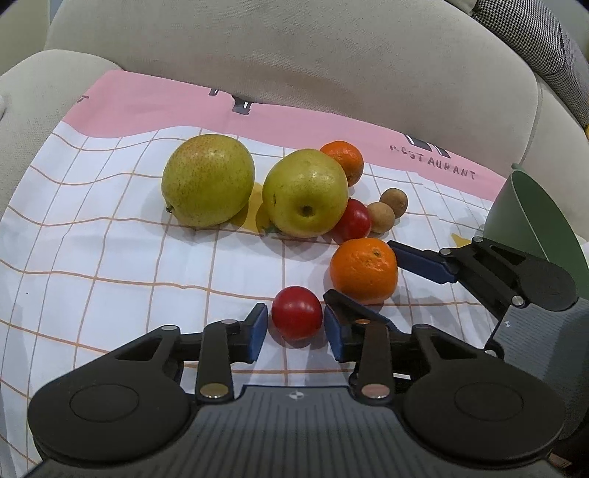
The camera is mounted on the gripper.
Let me know the depth of the checked cloth. Use cm.
15.7 centimeters.
need width of the red plum
Use cm.
2.7 centimeters.
closer one? the red plum / the green container
The red plum.
